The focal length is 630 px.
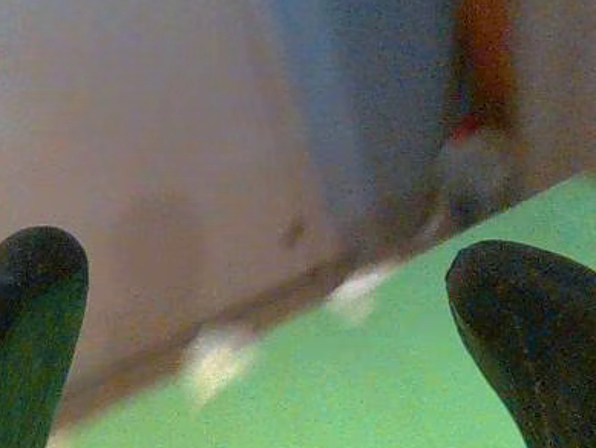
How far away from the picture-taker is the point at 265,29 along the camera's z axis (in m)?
0.92

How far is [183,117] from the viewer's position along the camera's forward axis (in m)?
0.92

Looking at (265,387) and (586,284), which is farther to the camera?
(265,387)

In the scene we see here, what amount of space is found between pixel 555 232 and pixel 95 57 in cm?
63.1

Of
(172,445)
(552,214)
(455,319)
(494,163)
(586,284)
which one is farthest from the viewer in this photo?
(494,163)

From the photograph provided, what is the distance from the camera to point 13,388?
6.9 centimetres

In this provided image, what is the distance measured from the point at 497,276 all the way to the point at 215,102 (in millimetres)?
870

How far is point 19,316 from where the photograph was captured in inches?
2.84

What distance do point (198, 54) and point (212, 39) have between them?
3.0 cm

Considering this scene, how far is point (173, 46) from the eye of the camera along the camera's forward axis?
0.87 meters

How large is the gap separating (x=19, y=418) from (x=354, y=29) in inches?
38.37

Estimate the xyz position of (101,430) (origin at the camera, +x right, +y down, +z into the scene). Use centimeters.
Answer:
(-13.2, 13.9, 41.0)

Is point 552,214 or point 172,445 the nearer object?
point 172,445

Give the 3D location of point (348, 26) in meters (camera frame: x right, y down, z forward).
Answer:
(0.076, -0.305, 0.975)

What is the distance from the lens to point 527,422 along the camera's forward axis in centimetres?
8.7

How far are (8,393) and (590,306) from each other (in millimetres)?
69

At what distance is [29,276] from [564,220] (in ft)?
1.52

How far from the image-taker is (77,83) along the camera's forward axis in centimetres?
83.3

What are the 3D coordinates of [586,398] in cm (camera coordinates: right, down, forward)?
(3.2, 1.9, 7.4)

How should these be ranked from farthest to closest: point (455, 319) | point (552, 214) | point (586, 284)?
point (552, 214) > point (455, 319) > point (586, 284)

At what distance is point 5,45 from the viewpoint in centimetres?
78.0

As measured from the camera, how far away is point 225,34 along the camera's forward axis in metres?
0.90

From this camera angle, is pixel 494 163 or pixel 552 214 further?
pixel 494 163
